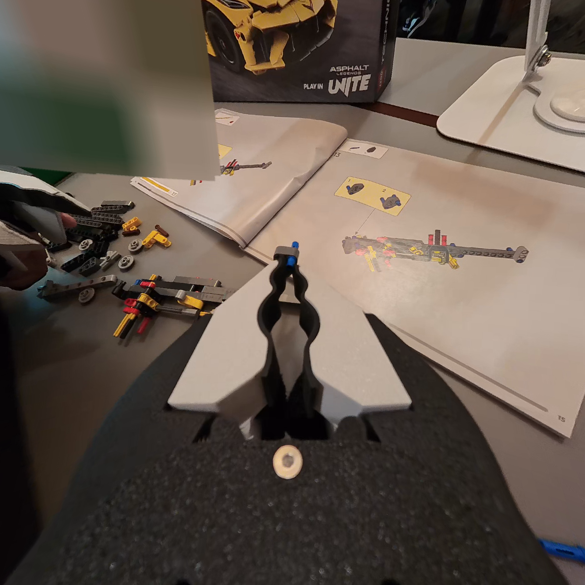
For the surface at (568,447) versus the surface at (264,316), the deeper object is the surface at (568,447).
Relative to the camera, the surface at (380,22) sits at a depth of twenty-six centimetres.
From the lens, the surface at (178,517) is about four centimetres away.
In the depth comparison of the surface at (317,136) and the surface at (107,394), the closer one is the surface at (107,394).
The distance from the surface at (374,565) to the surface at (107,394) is twenty-five centimetres.
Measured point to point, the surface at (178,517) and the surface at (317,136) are thirty-four centimetres apart.
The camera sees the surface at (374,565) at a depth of four centimetres.
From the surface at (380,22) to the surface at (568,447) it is thirty-nine centimetres.
